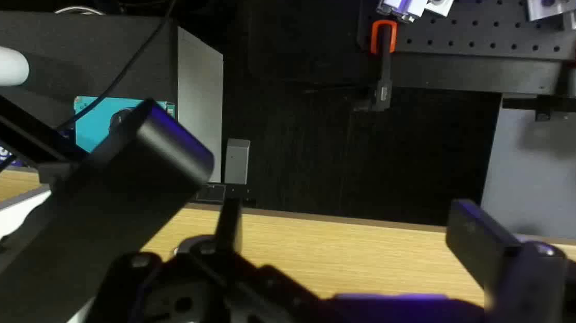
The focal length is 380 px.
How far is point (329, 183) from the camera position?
52.17 inches

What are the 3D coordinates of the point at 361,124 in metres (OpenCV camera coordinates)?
(0.245, -0.125, 1.283)

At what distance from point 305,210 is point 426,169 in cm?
43.4

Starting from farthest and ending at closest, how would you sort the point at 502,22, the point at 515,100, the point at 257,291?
the point at 515,100 → the point at 502,22 → the point at 257,291

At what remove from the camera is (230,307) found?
9.6 cm

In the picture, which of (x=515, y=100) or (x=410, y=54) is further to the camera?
(x=515, y=100)

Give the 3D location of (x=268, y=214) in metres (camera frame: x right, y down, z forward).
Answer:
(-0.025, 0.069, 0.491)

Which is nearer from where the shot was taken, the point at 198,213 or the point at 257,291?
the point at 257,291

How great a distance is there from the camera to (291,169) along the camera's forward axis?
1.32m

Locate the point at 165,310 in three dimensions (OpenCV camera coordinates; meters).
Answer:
(-0.036, 0.044, 0.109)

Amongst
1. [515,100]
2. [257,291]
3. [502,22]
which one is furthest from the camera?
[515,100]

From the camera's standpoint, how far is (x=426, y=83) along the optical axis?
20.23 inches

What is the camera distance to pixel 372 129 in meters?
1.28

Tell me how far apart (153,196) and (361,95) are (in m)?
0.44

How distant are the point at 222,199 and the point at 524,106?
0.51 meters

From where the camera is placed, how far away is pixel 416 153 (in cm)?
129.7

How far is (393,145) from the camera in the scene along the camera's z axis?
129.4cm

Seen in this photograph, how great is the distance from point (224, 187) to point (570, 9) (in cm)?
48.0

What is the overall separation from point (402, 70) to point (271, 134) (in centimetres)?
81.7

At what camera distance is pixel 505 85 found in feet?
1.67

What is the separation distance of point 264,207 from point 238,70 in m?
0.48

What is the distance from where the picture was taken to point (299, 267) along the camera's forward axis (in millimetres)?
494

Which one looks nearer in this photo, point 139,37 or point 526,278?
point 526,278
